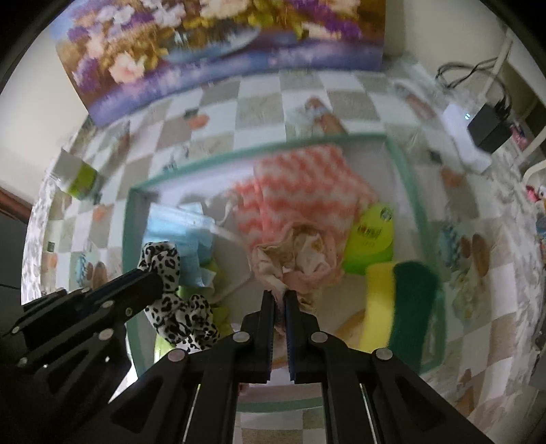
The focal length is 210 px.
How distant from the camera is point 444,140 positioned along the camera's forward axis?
19.9cm

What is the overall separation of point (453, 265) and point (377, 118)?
0.20 m

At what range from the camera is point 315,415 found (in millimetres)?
147

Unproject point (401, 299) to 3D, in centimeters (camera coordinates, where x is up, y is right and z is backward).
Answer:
(-3.8, 8.1, -11.5)

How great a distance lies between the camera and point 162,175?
194 millimetres

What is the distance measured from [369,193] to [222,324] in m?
0.17

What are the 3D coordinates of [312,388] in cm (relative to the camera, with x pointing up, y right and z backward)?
(-13.3, 3.3, -15.4)

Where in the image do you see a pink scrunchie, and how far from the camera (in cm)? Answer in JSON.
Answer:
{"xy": [300, 260], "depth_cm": 13.6}

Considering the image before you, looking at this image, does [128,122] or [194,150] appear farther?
[128,122]

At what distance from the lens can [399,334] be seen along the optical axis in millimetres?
111

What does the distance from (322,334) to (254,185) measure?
143 millimetres

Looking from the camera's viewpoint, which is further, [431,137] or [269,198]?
[431,137]

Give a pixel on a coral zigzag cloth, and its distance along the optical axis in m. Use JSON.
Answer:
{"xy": [300, 191], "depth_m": 0.142}

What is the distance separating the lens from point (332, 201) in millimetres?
139

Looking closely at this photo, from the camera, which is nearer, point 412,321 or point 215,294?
point 412,321

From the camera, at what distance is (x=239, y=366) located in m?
0.07

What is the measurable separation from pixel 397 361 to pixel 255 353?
0.06 metres

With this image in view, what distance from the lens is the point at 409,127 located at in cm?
20.5

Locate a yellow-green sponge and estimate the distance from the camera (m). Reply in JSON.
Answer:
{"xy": [399, 300], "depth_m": 0.114}

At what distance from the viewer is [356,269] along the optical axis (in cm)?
15.3
